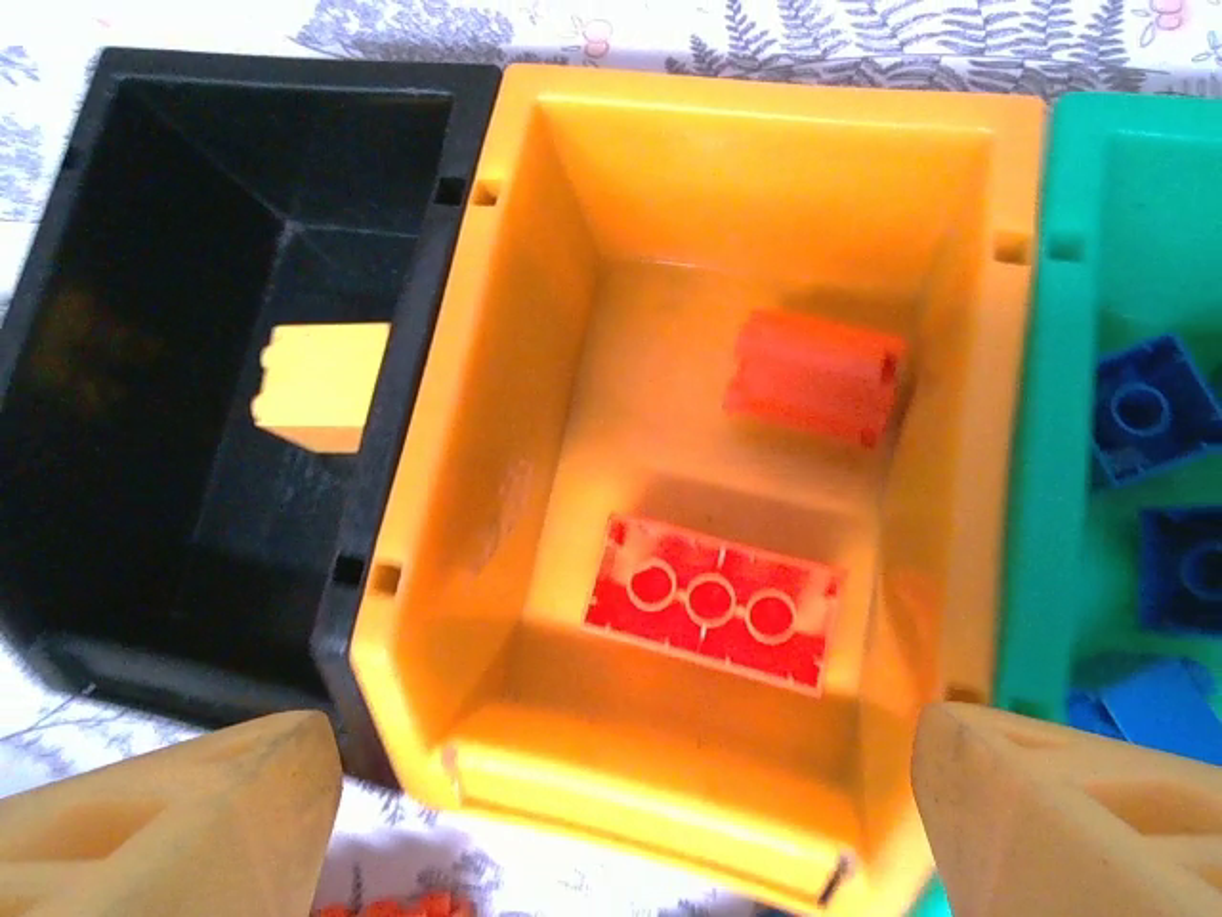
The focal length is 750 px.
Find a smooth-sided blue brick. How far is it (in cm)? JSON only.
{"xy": [1156, 409], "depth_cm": 18.4}
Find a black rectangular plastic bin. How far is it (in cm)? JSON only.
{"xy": [239, 195], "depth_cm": 24.6}
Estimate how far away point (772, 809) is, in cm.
16.8
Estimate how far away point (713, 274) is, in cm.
23.4
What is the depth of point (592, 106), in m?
0.17
